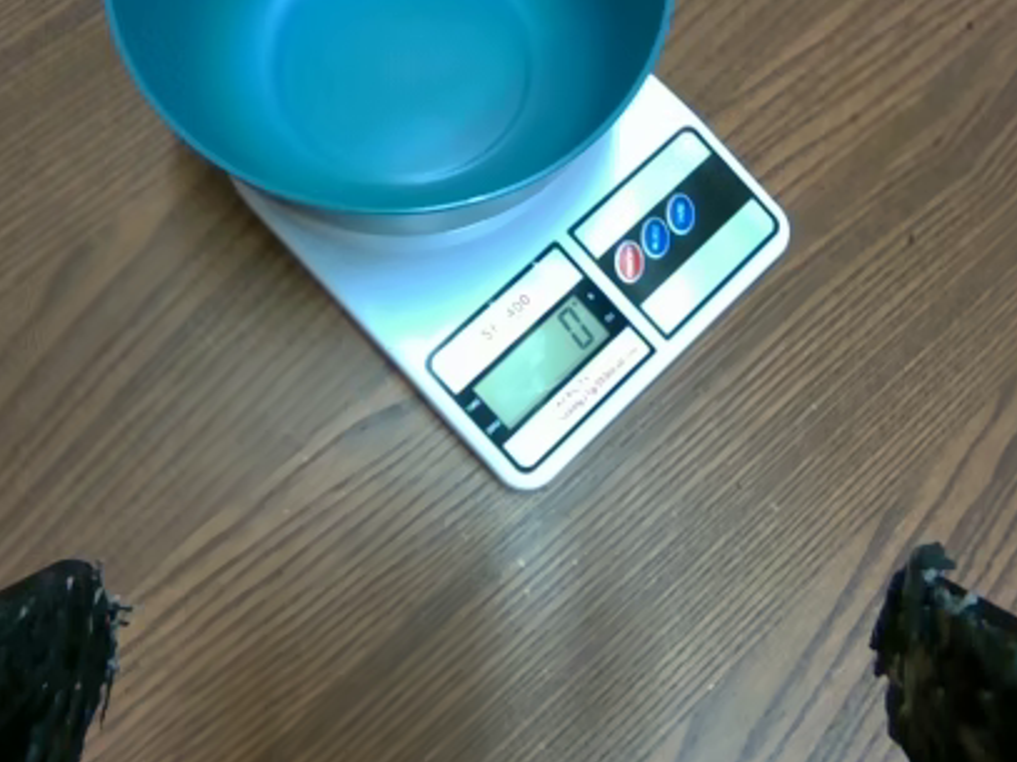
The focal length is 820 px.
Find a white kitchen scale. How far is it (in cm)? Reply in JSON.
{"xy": [535, 308], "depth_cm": 29.8}
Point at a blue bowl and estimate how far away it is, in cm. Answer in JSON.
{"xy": [391, 23], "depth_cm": 29.9}
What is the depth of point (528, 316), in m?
0.30
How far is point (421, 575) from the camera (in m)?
0.29
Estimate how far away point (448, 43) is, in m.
0.30
